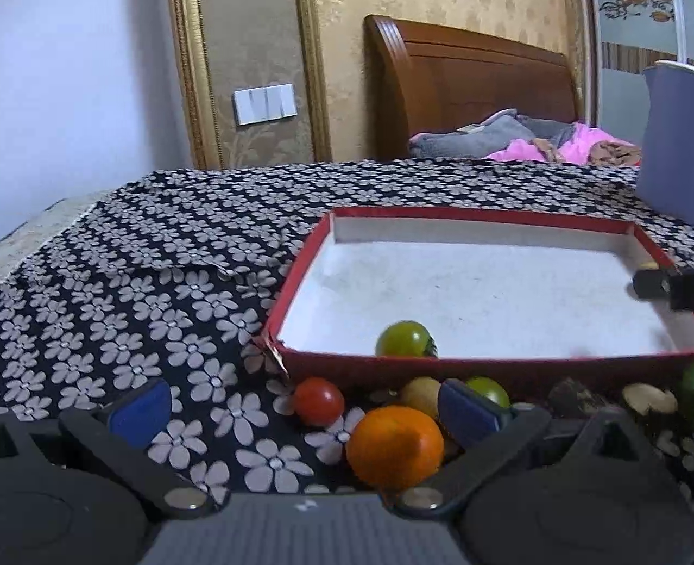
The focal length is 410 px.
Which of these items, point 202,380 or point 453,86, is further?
point 453,86

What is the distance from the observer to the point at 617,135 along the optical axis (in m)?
2.721

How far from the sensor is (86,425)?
74 mm

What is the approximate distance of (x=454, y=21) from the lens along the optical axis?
1.377m

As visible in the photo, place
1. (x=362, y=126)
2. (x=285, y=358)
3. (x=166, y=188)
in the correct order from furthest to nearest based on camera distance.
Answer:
(x=362, y=126) > (x=166, y=188) > (x=285, y=358)

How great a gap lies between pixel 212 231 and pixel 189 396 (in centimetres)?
26.8

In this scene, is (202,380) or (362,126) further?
(362,126)

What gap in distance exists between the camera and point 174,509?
5.5 centimetres

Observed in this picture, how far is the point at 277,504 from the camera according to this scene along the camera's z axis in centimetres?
6.0

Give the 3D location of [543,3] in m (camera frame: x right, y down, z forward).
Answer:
(1.229, -1.645, 1.788)

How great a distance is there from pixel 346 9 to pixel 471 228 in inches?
41.66

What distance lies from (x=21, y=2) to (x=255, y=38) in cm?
61.3

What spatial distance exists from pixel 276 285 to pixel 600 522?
298 millimetres

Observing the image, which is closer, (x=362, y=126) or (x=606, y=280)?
(x=606, y=280)

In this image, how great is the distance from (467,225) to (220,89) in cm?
78.1

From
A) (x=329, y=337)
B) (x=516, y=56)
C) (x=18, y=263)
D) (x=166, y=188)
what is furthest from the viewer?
(x=516, y=56)

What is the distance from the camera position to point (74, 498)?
50 millimetres

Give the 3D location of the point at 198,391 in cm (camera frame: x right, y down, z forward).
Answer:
(-9.0, 6.7, 23.0)

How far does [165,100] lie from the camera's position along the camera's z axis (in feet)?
2.850

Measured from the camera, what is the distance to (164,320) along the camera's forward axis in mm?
299

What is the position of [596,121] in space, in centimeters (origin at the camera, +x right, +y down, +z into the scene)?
(211.5, -131.5, 271.7)

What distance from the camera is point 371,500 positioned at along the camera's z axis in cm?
6.3

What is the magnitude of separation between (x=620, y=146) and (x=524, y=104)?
0.545m
